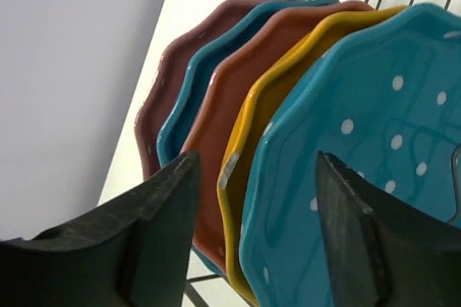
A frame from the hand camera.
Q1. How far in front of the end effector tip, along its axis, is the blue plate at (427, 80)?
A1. Looks like 63 mm.

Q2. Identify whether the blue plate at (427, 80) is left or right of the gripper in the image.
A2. From what I can see, right.

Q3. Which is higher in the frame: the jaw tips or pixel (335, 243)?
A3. In the frame, the jaw tips appear higher than pixel (335, 243).

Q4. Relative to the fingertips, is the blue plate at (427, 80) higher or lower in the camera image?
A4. In the camera image, the blue plate at (427, 80) appears higher than the fingertips.

